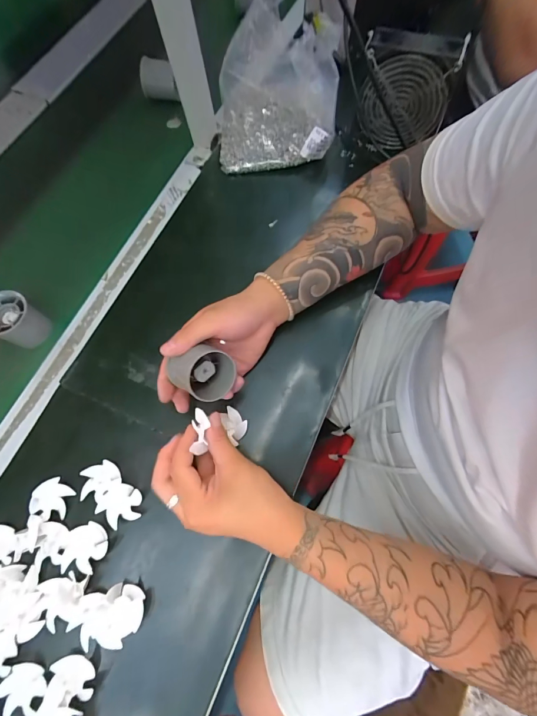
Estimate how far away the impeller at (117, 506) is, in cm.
34.4
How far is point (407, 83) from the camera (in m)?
0.43
